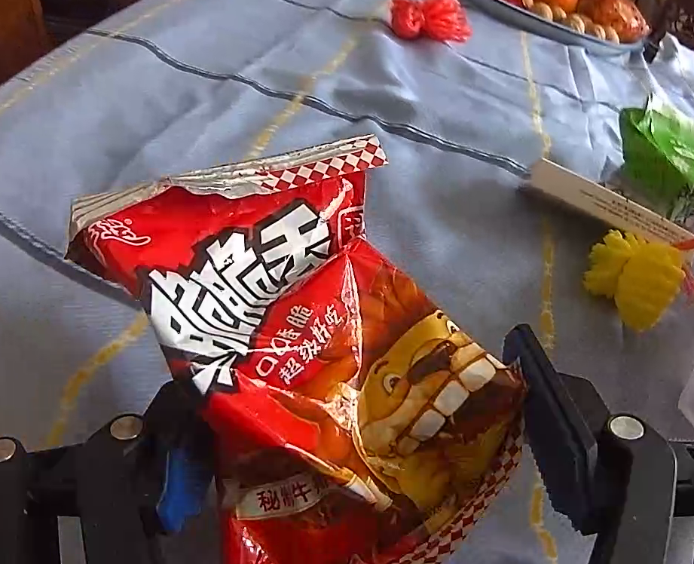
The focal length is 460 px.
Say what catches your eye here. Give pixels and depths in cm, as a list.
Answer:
- red wad [430,17]: 33.3 cm
- red snack bag [317,338]: 9.2 cm
- yellow wad [634,277]: 17.5 cm
- blue tablecloth [151,127]: 22.4 cm
- white flat box [596,202]: 20.1 cm

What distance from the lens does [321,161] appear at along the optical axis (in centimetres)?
10.5

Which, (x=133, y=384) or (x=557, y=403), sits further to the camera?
(x=133, y=384)

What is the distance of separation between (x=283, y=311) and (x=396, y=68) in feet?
0.87

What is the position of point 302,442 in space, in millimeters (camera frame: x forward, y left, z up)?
(79, 8, -29)

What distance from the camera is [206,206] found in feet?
0.30

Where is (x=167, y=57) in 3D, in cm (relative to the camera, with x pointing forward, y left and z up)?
(26.6, 12.2, 14.4)

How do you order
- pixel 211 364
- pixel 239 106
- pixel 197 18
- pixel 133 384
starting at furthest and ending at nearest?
pixel 197 18, pixel 239 106, pixel 133 384, pixel 211 364

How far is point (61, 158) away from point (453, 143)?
218mm

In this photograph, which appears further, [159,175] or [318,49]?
[318,49]

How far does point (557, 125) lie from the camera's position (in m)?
0.31

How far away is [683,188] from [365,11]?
1.047 ft

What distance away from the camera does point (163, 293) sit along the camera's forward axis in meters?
0.08

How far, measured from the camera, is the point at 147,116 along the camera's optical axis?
22.8 centimetres

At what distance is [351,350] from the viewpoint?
94 mm

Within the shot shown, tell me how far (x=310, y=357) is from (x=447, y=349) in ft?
0.09

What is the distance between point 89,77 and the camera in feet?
0.77

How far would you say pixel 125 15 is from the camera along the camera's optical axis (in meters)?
0.29
